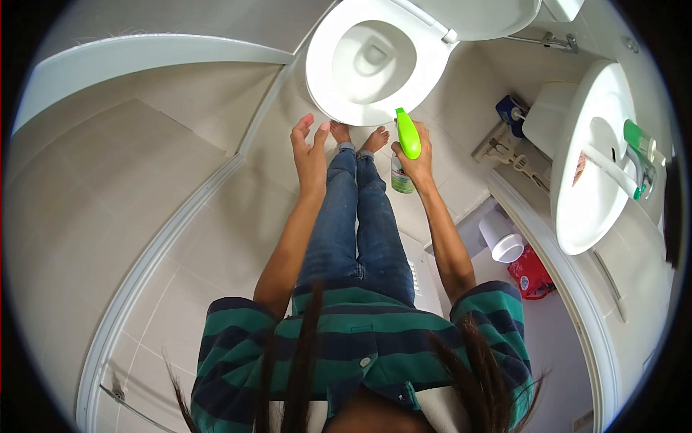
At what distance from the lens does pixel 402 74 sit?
2.107 feet

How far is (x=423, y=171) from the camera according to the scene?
373 mm

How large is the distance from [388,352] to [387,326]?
0.040 m

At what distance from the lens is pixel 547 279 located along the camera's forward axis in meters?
0.925

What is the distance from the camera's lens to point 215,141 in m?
0.973

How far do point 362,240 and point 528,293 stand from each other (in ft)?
4.569

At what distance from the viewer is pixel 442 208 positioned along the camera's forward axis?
1.205 ft

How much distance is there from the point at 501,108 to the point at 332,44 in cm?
83.1

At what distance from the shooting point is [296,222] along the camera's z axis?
324 mm

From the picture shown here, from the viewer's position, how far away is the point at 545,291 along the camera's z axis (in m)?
0.968

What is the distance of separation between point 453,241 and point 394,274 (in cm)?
17.4

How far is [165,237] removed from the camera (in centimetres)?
53.7

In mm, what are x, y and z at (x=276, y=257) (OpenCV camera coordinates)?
(-101, 71, 336)

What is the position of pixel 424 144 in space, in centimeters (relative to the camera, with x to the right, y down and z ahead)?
(15.2, -12.4, 36.8)

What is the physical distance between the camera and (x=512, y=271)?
1324 millimetres

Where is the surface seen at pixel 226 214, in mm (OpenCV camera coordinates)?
(-458, 7, 810)

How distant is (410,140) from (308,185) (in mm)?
194

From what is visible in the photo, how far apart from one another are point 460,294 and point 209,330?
40.4cm
